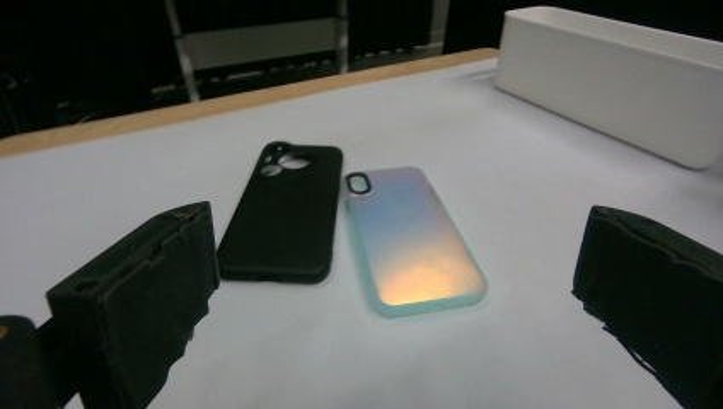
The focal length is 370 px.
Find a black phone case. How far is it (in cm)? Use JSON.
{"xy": [275, 249], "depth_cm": 25.0}
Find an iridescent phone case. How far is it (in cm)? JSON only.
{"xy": [423, 275], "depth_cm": 24.0}
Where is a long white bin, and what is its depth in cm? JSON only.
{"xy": [628, 77], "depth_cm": 37.1}
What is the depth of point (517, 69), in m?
0.472
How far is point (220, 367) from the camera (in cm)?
19.5
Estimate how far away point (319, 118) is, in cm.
42.8
